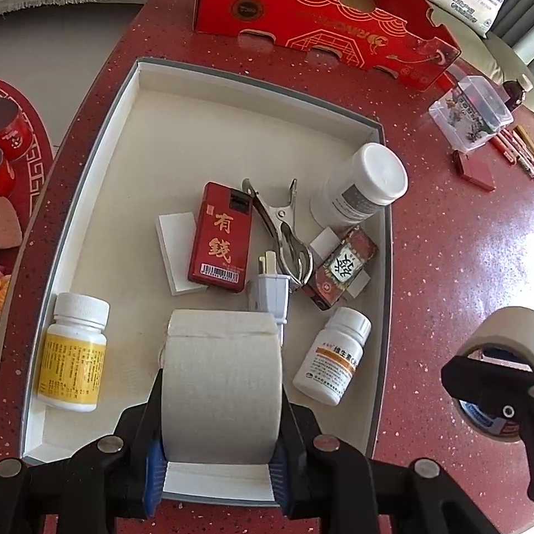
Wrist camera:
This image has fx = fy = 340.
**i wonder if the tape roll near (223, 369) is wider than 1.3cm
Reply YES or NO.**
YES

**Length of the straight line joining the tape roll near (223, 369) and the white tray near (180, 126), in cm? Answer in a sentence.**
The actual distance between the tape roll near (223, 369) and the white tray near (180, 126) is close to 21.8cm.

